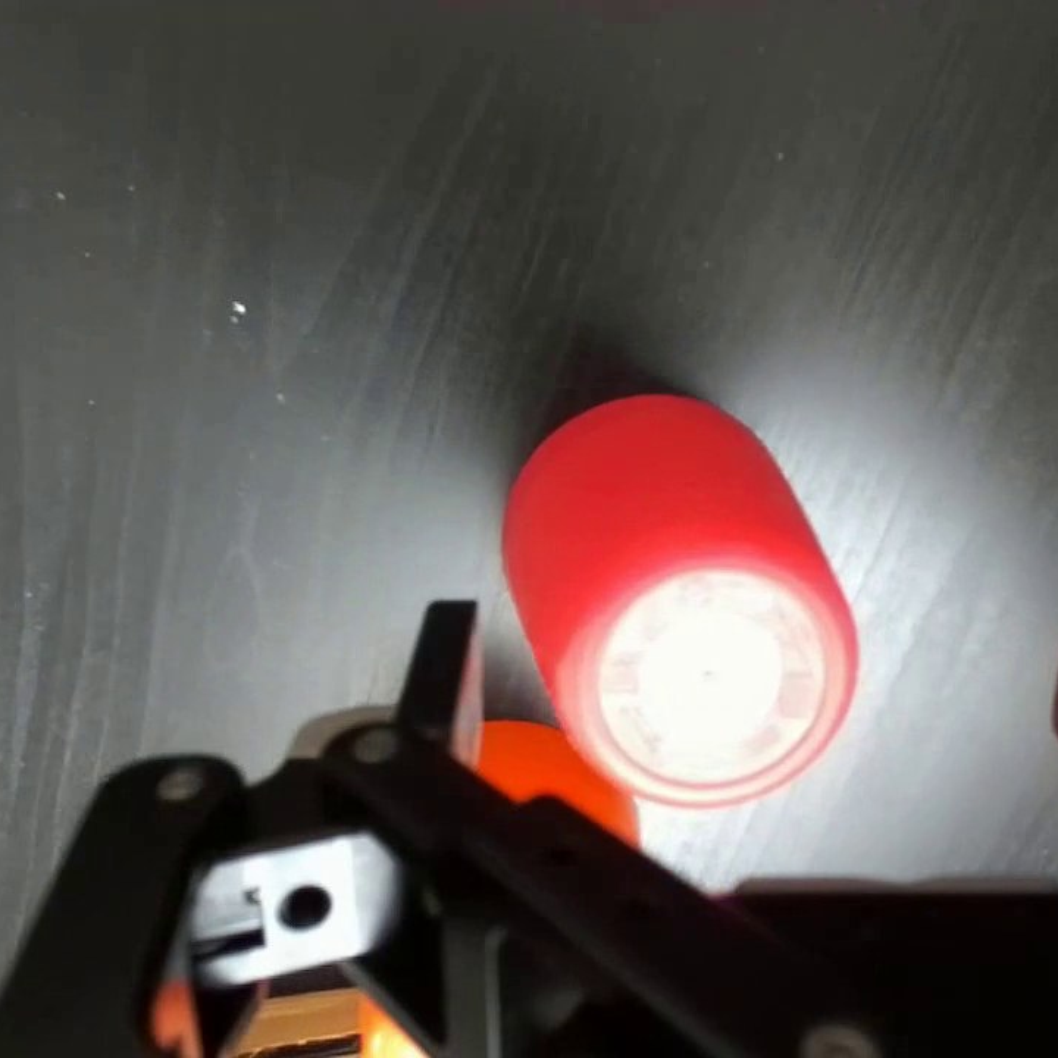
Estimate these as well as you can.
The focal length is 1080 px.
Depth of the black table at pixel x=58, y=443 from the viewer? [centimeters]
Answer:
25.8 centimeters
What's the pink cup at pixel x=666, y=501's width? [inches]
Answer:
2.3 inches
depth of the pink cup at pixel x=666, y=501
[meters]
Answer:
0.203 meters
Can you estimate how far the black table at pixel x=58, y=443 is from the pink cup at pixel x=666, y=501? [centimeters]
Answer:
15.2 centimeters
